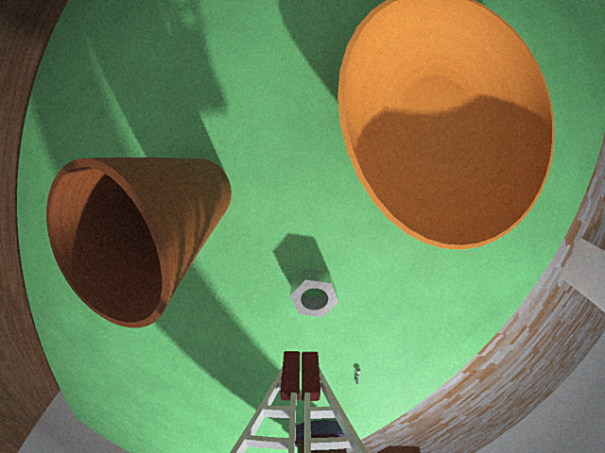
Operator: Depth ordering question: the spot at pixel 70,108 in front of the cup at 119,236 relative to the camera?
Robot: No.
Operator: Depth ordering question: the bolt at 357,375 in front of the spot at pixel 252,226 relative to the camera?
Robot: No.
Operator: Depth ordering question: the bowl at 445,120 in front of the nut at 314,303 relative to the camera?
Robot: Yes.
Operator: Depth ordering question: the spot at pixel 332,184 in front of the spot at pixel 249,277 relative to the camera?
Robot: Yes.
